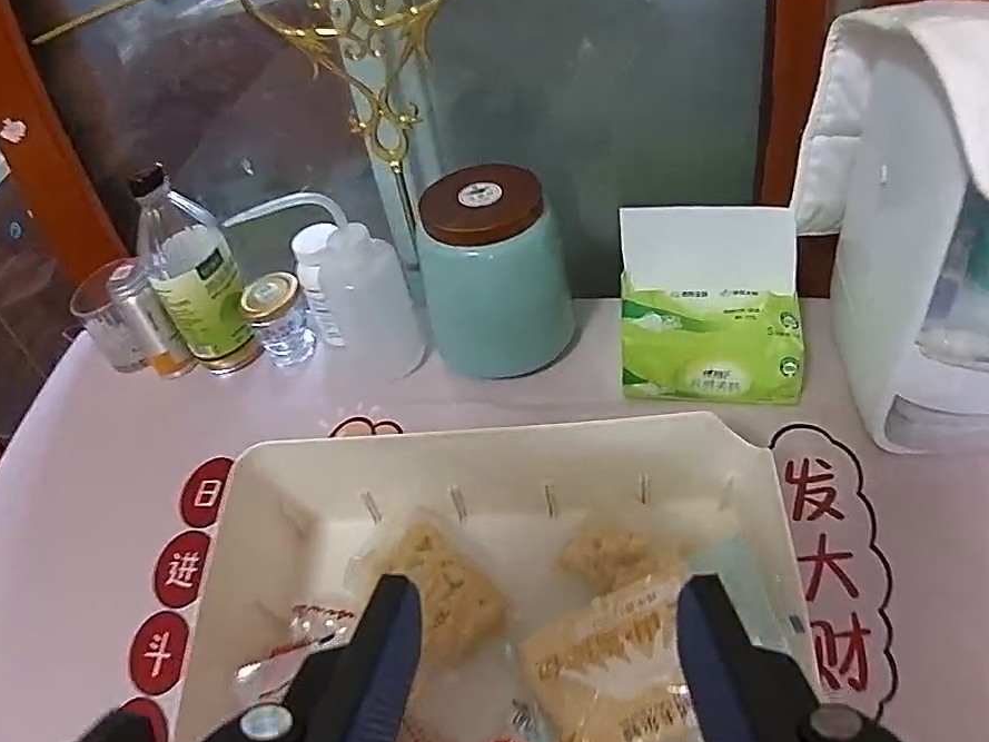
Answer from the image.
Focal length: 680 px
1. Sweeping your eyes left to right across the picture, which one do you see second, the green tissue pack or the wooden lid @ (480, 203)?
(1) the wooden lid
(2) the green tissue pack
(2) the green tissue pack
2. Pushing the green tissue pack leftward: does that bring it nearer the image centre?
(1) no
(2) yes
(2) yes
